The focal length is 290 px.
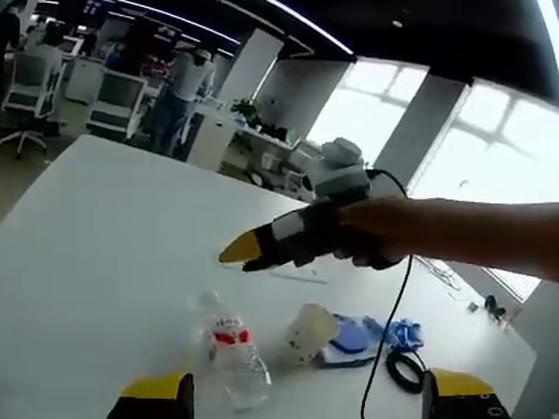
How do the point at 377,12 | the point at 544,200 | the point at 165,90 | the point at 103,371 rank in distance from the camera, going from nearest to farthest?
1. the point at 103,371
2. the point at 544,200
3. the point at 165,90
4. the point at 377,12

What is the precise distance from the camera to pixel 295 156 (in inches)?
135.92

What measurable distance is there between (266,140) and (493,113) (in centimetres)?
289.2

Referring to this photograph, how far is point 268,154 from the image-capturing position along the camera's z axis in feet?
11.723

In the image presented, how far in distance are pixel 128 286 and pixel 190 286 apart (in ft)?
0.351

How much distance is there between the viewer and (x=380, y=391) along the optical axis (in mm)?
387

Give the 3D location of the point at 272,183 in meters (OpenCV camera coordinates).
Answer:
(-0.078, -0.292, 3.224)

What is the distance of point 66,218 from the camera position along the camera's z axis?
16.26 inches

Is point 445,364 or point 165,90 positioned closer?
point 445,364

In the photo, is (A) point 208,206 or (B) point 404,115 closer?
(A) point 208,206

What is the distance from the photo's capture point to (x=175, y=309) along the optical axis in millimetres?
374

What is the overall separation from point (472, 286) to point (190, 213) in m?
2.422

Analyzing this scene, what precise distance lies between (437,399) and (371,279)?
2.704 feet

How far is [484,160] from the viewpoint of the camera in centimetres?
226.4

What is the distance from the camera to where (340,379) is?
383 mm

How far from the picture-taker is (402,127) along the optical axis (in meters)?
3.192

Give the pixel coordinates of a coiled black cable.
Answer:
[410,369]

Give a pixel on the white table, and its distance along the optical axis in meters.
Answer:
[100, 282], 0.340 meters

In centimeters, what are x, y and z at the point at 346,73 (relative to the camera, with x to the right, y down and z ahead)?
(112.0, -245.8, 454.9)
